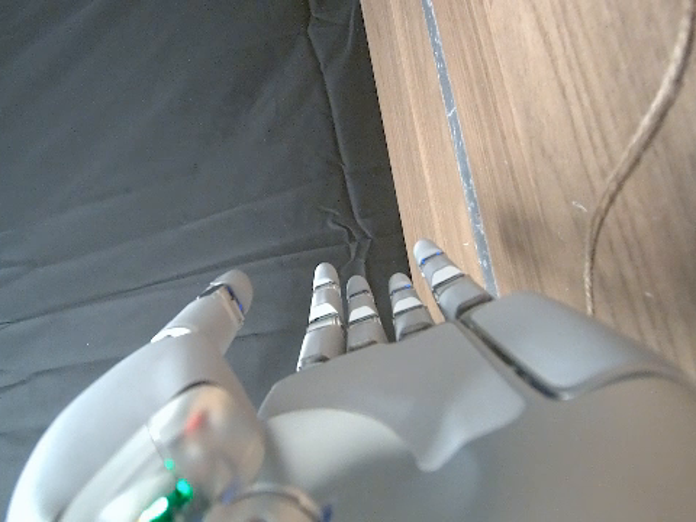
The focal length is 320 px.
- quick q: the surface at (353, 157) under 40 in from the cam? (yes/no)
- yes
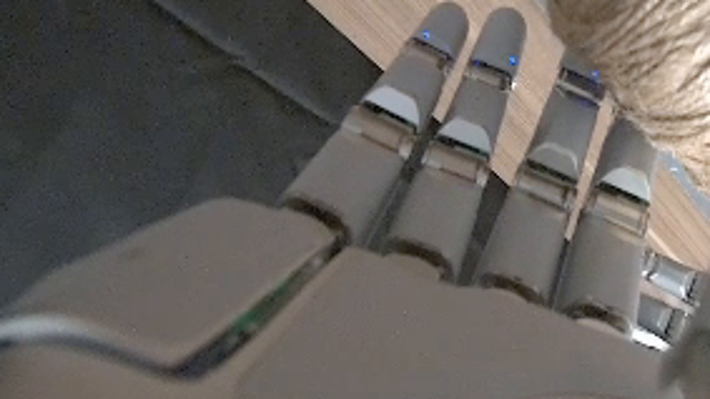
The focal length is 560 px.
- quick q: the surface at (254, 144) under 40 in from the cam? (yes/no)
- yes
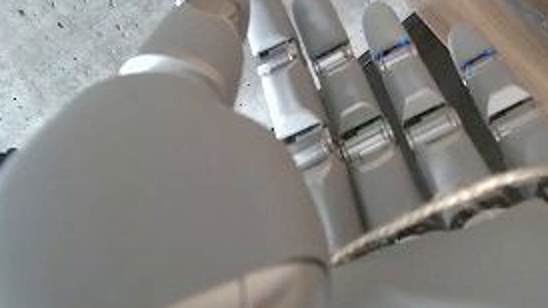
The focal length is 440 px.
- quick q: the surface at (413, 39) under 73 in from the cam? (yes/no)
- yes
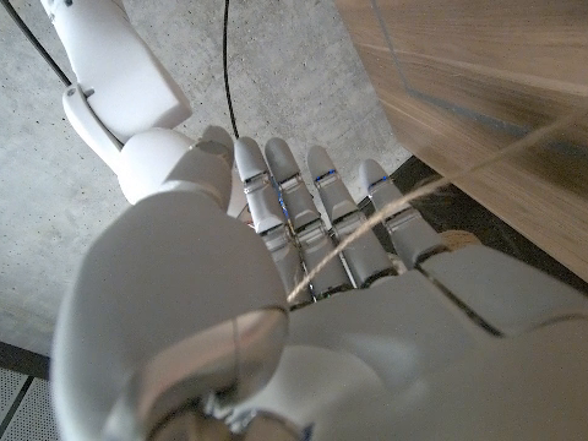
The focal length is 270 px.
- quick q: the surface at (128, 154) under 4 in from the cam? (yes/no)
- no
